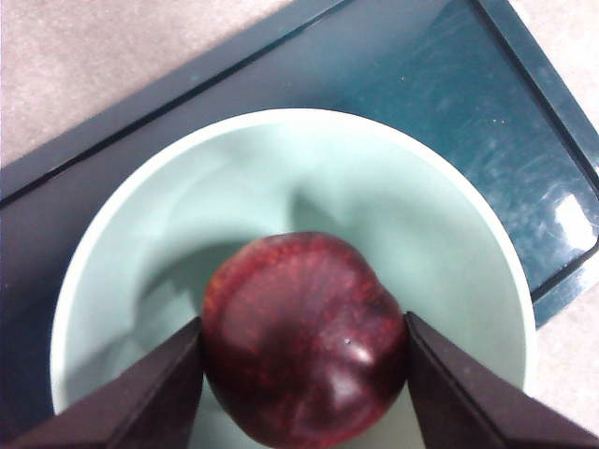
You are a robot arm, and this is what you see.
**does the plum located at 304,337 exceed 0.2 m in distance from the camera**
no

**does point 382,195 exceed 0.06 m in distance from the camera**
yes

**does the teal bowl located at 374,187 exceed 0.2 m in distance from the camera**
no

